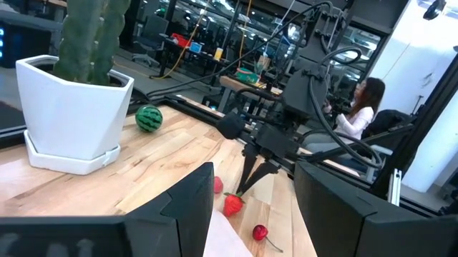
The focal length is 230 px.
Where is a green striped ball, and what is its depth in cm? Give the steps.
Location: (148, 115)
Endpoints: (135, 118), (162, 118)
Size in the image = 162 - 135 = 27 px
True size ≈ 5.8 cm
Distance = focal length × true size / size in the image = 230 × 5.8 / 27 = 49.4 cm
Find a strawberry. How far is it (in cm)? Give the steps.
Location: (234, 203)
Endpoints: (233, 214), (235, 195)
Size in the image = √((235 - 233)² + (214 - 195)²) = 19 px
True size ≈ 3.1 cm
Distance = focal length × true size / size in the image = 230 × 3.1 / 19 = 37.5 cm
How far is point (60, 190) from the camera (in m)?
0.302
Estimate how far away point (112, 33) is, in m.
0.326
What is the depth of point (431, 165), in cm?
336.6
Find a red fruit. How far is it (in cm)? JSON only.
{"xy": [220, 189], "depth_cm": 42.9}
